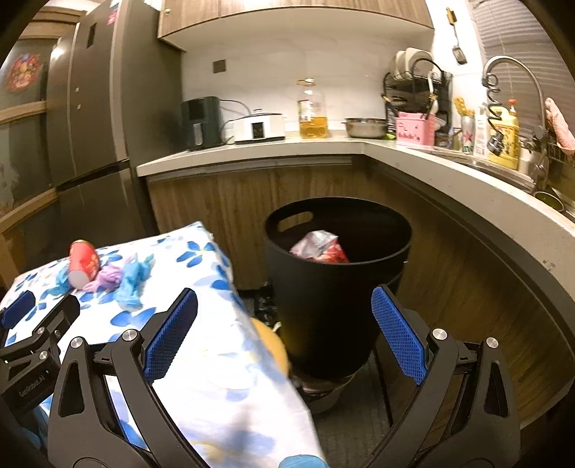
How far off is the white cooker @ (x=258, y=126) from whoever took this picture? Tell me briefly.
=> 0.95 m, roughly.
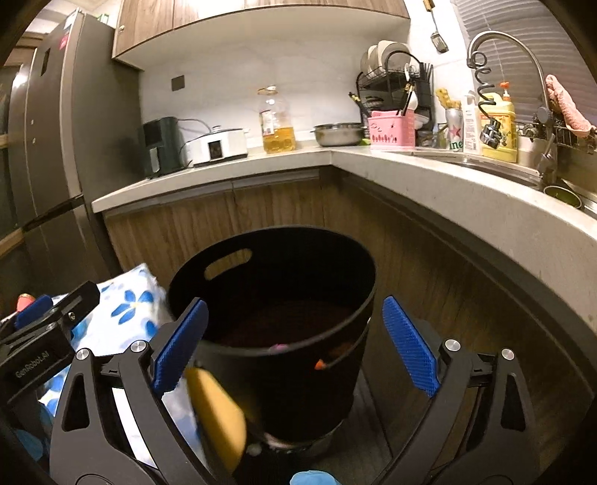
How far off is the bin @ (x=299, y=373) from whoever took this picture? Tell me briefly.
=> 0.15 m, roughly.
